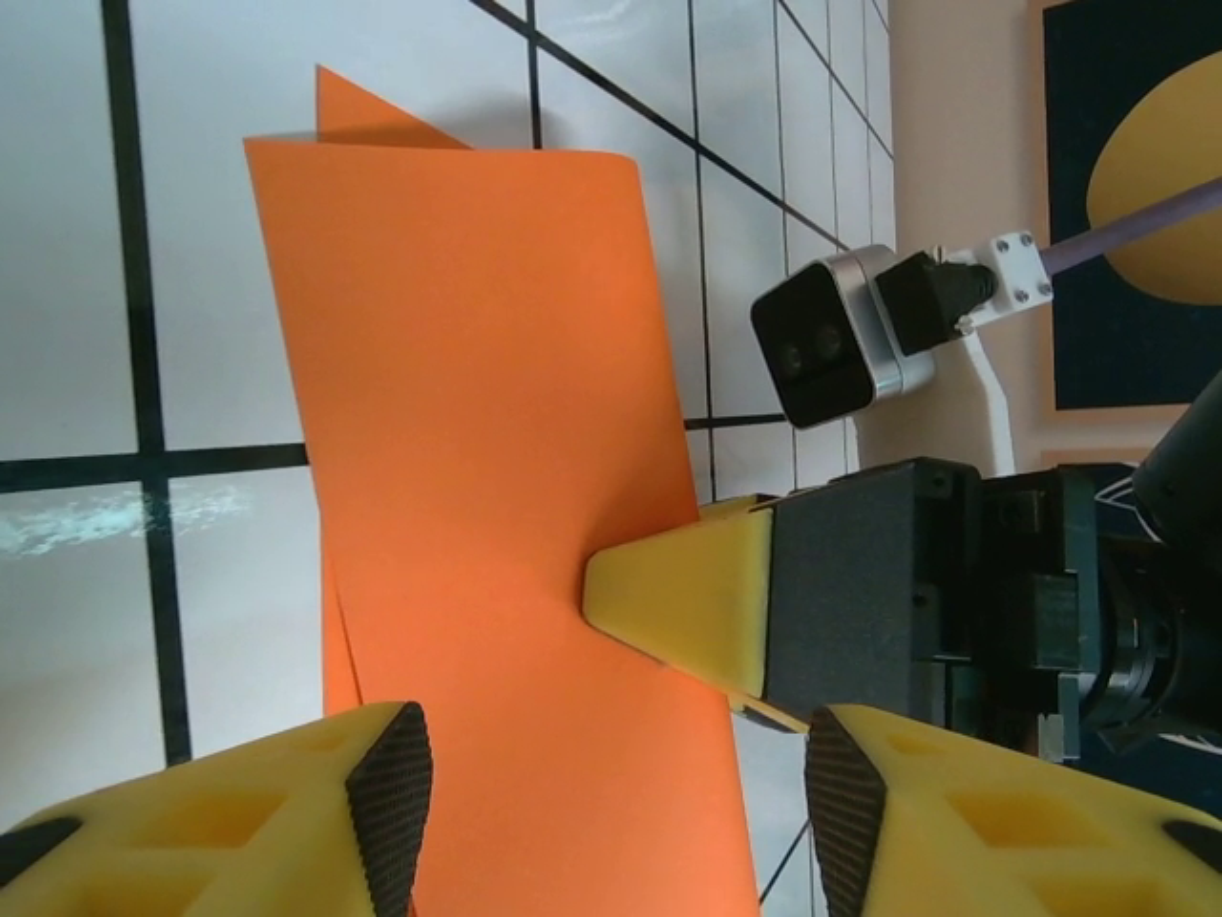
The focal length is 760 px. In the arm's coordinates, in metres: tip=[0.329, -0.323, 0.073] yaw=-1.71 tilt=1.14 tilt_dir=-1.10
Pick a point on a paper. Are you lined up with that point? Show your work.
Paper: at (480, 423)
Going straight down, the gripper lands at: (284, 685)
Gap right in the picture ~ 0.031 m
Gap up in the picture ~ 0.047 m
Picture right, in the arm's axes = (cos(yaw), sin(yaw)) = (cos(-1.71), sin(-1.71)) = (-0.139, -0.990)
Picture up, in the arm's axes = (-sin(yaw), cos(yaw)) = (0.990, -0.139)
Move = gap right * picture right + gap up * picture up = 0.031 * (-0.139, -0.990) + 0.047 * (0.990, -0.139) = (0.042, -0.037) m
Goal = tip + move = (0.329, -0.323) + (0.042, -0.037) = (0.371, -0.360) m
Length of the move = sqrt(0.042**2 + (-0.037)**2) = 0.056 m
Lined up (within 0.02 m)? 0.056 >= 0.02, so no
